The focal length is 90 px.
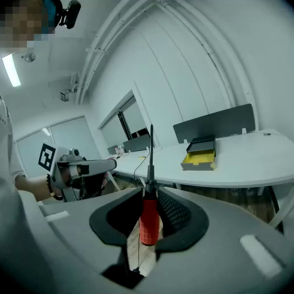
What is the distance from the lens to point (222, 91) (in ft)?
1.728

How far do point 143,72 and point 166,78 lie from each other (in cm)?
38.6

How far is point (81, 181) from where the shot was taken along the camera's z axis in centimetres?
19.3

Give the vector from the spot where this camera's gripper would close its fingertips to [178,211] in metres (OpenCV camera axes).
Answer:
(0.031, 0.009, -0.042)

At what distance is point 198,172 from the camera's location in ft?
1.423

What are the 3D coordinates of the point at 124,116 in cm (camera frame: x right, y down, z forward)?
(-50.5, -68.4, 188.2)

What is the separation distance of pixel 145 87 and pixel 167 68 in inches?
15.77

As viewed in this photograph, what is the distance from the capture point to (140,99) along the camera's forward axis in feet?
3.956

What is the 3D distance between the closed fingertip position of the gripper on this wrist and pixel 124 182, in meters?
2.344

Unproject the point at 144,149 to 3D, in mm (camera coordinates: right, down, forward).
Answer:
(-44, 44, 1464)

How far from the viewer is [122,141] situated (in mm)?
2184

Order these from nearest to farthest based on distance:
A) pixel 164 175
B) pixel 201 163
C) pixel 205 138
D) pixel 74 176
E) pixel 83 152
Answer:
pixel 74 176 < pixel 201 163 < pixel 164 175 < pixel 205 138 < pixel 83 152

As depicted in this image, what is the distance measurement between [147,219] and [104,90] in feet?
7.877

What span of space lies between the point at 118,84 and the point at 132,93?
36.5 cm

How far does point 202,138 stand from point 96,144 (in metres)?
2.955

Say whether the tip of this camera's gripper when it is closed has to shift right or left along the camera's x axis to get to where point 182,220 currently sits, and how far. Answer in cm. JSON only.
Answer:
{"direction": "right", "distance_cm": 3.3}

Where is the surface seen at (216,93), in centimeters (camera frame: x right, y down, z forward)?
(67.5, -52.7, 62.2)

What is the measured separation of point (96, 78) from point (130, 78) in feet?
4.734

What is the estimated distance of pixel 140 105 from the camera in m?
1.250

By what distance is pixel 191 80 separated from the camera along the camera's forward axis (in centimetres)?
71.4

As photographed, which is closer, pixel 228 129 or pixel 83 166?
pixel 83 166

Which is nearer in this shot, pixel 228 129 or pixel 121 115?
pixel 228 129

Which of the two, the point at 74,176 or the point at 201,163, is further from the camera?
the point at 201,163

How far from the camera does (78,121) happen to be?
7.799 feet

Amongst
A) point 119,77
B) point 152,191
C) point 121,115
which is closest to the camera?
point 152,191

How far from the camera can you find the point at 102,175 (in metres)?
0.209

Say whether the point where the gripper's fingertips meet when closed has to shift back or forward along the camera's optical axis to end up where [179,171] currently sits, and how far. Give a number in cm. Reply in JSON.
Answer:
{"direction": "forward", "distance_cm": 42.8}
